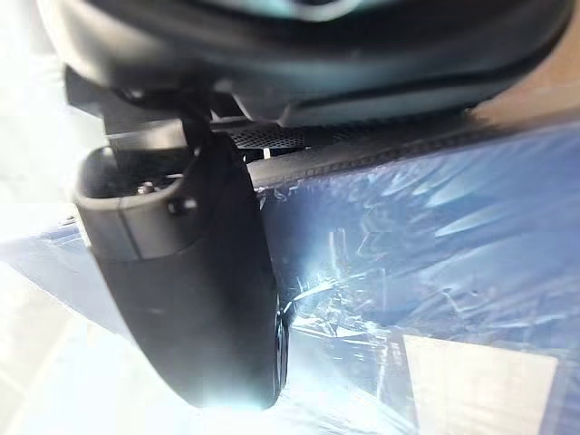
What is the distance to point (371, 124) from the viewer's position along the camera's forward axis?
6.6 centimetres

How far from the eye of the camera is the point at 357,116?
61 mm

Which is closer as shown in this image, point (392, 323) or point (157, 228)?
point (157, 228)

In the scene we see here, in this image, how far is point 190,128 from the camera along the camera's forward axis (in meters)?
0.046

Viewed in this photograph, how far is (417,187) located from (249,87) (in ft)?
0.135

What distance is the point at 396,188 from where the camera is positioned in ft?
0.203

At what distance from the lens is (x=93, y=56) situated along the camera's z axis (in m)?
0.042

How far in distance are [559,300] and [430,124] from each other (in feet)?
0.173

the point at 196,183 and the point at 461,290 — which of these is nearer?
the point at 196,183

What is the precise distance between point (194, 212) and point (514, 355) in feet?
0.280

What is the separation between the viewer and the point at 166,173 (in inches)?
1.88

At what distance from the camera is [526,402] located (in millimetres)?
78

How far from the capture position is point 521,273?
67 millimetres

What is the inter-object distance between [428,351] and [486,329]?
1.7cm

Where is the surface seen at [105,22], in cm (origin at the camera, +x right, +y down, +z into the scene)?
(-2.7, -2.8, 3.8)

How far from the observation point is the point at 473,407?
3.34 inches

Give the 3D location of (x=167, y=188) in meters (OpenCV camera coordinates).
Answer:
(-0.020, -0.005, 0.043)

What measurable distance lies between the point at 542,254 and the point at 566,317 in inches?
0.65

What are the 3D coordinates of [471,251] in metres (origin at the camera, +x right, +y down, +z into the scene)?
(0.045, 0.008, 0.070)

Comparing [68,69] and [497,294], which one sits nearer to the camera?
[68,69]

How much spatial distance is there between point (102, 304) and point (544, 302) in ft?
0.642
